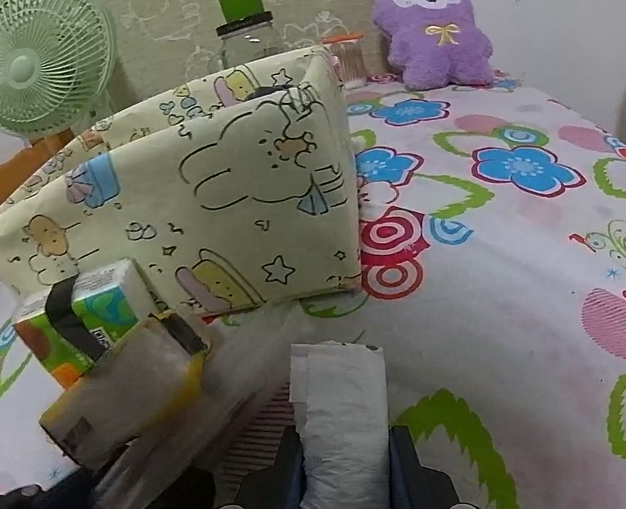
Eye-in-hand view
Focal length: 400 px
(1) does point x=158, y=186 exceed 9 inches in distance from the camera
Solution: No.
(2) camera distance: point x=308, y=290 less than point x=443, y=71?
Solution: Yes.
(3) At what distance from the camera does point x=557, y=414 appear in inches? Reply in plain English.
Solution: The z-distance from the camera to point x=557, y=414 is 4.3 inches.
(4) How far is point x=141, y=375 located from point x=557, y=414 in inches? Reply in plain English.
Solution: Straight-line distance, point x=141, y=375 to point x=557, y=414: 5.4 inches.
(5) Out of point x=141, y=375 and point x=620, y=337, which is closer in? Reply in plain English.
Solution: Depth-wise, of point x=141, y=375 and point x=620, y=337, the nearer is point x=141, y=375.
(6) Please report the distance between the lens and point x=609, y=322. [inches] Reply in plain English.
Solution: By my estimate, point x=609, y=322 is 5.2 inches from the camera.
